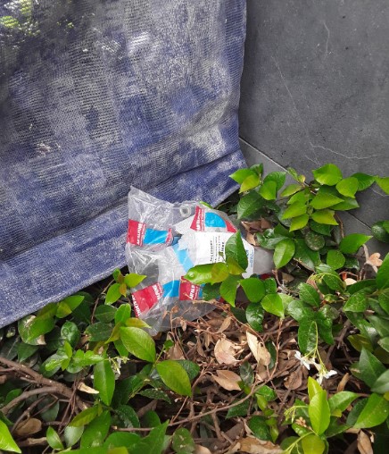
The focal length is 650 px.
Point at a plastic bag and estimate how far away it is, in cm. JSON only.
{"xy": [176, 254], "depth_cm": 86.3}
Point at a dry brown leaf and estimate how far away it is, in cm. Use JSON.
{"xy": [258, 349], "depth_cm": 74.9}
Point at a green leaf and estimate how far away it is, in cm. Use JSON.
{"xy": [319, 413], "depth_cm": 64.1}
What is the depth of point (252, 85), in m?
0.953
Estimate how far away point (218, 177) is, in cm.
97.0
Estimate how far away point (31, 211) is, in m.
0.825
